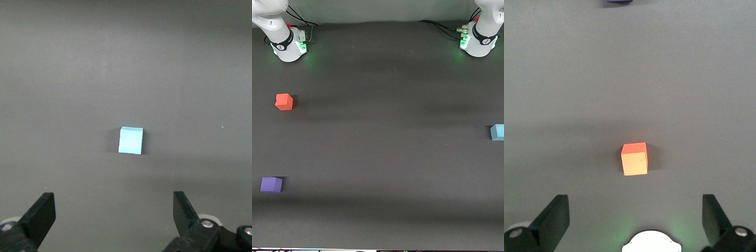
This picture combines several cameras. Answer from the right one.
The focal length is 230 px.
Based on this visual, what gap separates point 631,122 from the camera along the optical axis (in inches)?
23.69

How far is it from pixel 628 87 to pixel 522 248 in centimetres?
49.8

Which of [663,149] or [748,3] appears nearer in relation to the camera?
[748,3]

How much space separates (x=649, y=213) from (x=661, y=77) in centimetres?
41.0

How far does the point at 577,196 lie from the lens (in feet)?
2.278

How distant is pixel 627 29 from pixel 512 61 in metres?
0.295

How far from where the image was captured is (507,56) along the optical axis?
57.5cm

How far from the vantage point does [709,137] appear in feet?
1.953

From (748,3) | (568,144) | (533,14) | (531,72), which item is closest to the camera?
(748,3)

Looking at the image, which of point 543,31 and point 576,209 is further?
point 576,209

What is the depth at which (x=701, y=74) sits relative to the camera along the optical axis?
1.785 feet

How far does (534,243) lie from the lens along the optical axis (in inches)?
3.99

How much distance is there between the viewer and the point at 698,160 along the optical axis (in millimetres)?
620

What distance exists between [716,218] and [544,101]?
1.859 feet

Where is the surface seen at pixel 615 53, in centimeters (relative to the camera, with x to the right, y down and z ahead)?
(-3.5, -17.5, 54.7)

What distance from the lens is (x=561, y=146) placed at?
0.644 metres

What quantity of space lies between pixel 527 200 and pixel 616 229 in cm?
28.9

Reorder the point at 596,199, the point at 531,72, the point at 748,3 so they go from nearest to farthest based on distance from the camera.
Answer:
the point at 748,3 → the point at 531,72 → the point at 596,199

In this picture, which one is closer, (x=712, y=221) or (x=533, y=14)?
(x=712, y=221)

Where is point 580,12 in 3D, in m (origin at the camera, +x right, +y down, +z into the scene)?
(-0.112, -0.261, 0.524)

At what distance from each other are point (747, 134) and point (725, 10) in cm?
31.3

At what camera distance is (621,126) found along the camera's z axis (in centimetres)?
60.8

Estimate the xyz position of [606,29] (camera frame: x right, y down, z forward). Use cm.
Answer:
(-5.5, -22.5, 53.2)
